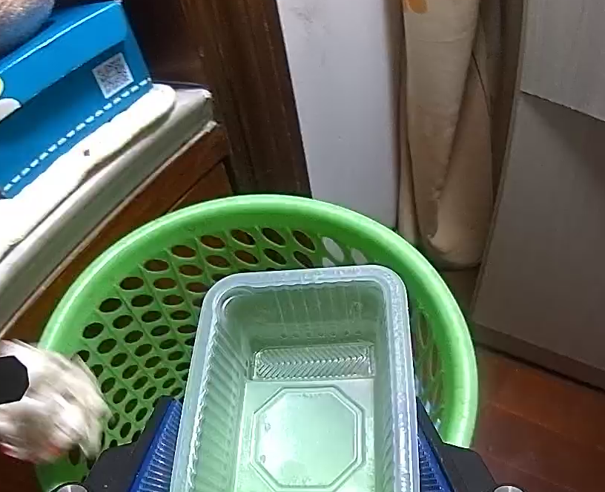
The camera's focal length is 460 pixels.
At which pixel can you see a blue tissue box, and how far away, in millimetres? 49,108, 288 mm
